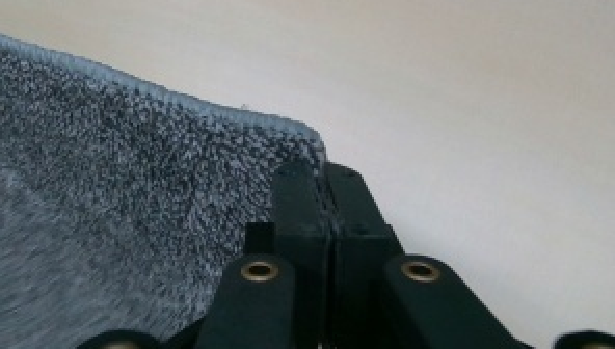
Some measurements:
the point at (x=530, y=140) depth	9.7 inches
the point at (x=611, y=266) depth (from camera)	8.5 inches
estimated 3D distance, the point at (x=460, y=300) to the point at (x=611, y=266)	7.5 inches
the point at (x=584, y=271) camera depth	8.4 inches
the point at (x=273, y=94) to the point at (x=584, y=271) dist	7.0 inches
closest between the point at (x=399, y=5) and the point at (x=460, y=300)	The point at (x=460, y=300)
